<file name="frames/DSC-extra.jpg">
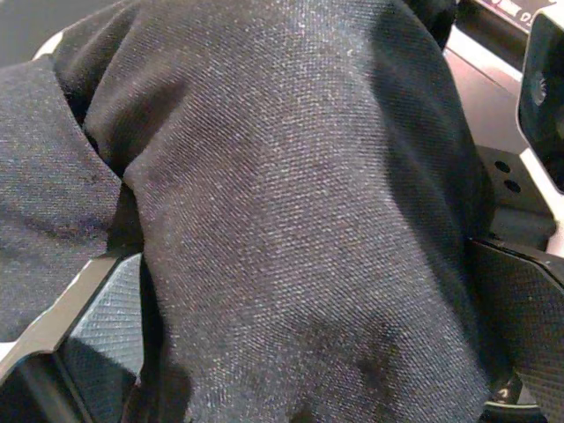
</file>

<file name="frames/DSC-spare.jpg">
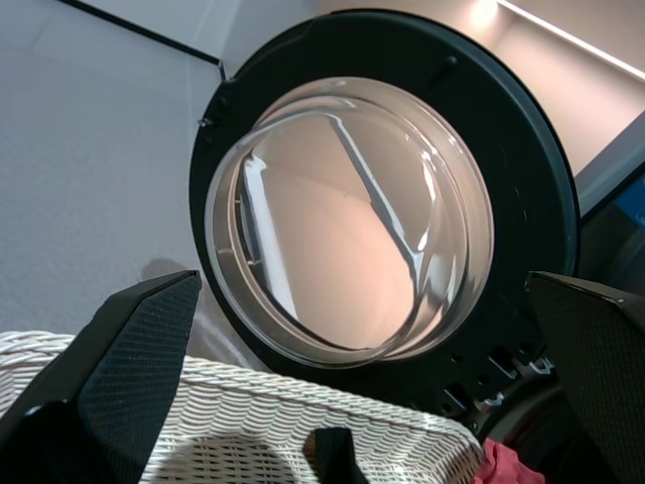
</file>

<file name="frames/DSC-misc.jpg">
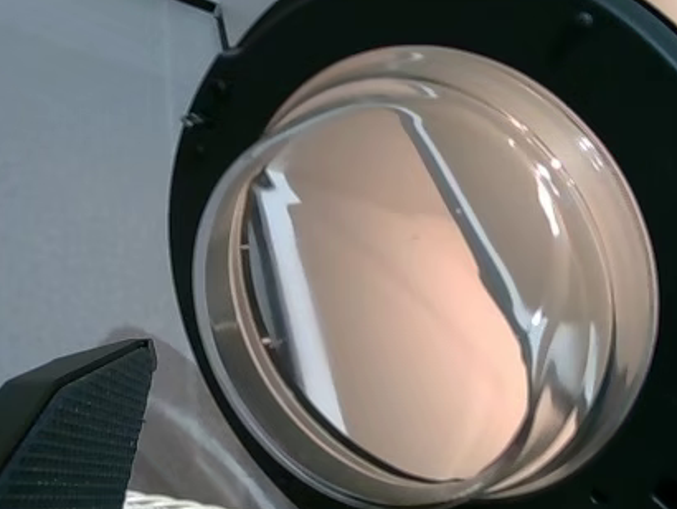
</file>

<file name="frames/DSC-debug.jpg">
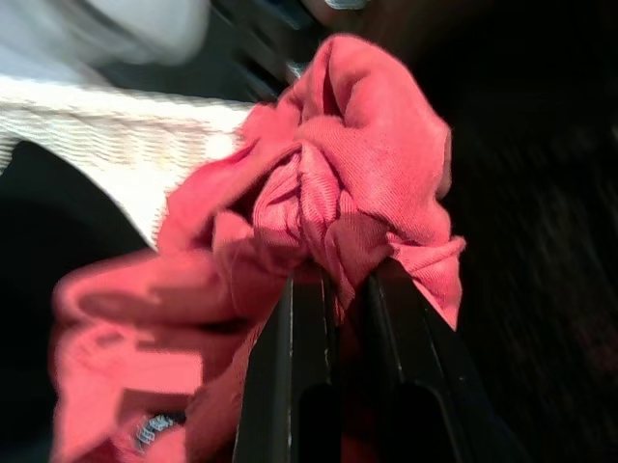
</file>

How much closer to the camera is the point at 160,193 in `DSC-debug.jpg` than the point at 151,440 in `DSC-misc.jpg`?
41.2 centimeters

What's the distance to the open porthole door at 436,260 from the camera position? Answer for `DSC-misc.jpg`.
34.7 centimeters

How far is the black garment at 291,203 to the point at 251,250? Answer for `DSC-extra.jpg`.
1.5 centimeters

